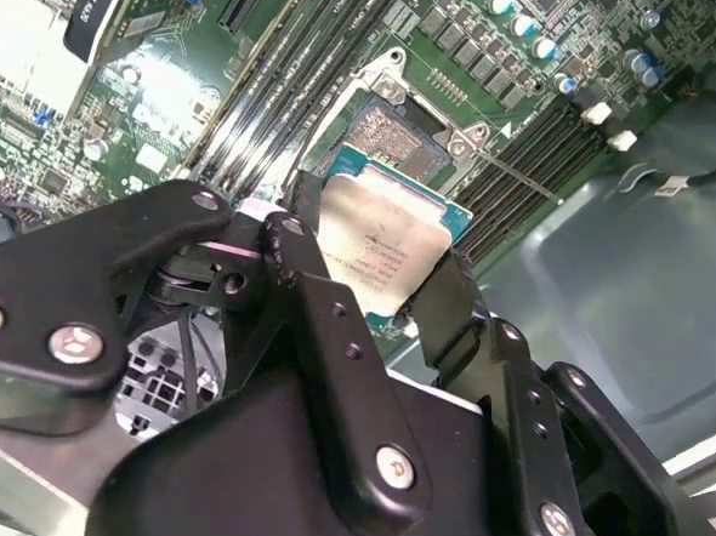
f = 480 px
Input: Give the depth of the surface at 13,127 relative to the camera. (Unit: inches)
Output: 9.3 inches
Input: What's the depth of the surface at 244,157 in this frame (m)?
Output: 0.244 meters
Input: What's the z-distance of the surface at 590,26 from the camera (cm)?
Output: 21.6 centimeters
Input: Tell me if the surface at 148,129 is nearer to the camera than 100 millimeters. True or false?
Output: false
